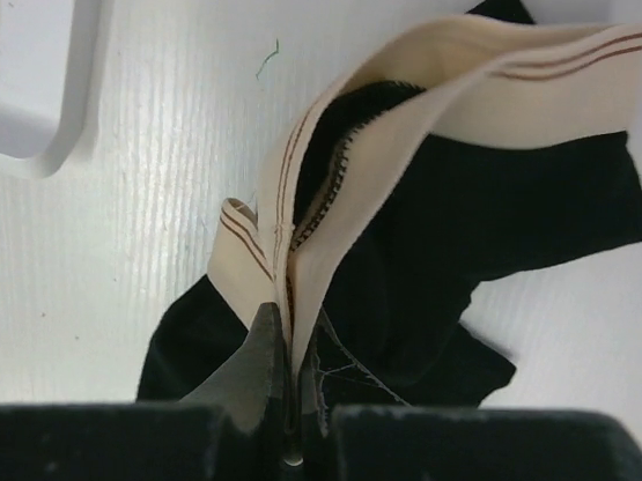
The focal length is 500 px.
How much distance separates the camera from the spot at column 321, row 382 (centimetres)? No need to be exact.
about 9 centimetres
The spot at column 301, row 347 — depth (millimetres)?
about 104 millimetres
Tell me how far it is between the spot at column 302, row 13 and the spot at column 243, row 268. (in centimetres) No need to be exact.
about 10 centimetres
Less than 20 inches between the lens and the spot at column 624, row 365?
yes
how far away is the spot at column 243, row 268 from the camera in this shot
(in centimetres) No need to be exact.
about 18 centimetres
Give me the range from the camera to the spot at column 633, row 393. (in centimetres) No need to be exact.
about 24 centimetres
